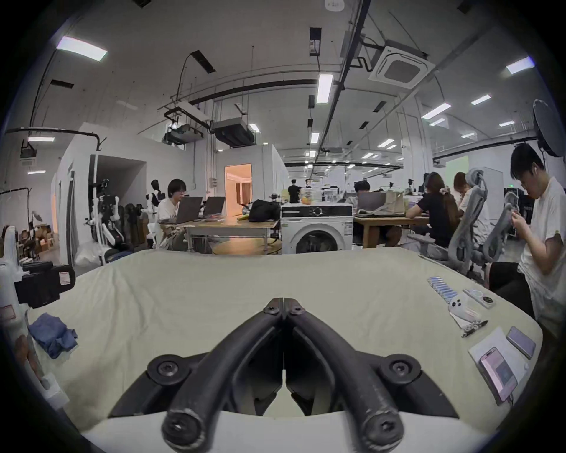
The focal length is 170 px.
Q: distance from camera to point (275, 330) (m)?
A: 0.081 meters
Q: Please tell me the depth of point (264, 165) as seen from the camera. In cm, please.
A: 588.4 centimeters
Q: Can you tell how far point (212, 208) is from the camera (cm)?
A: 152.1 centimeters
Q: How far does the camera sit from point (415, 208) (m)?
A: 1.099 meters
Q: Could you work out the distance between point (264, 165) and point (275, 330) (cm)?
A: 628.6 centimeters
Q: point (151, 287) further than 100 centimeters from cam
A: No
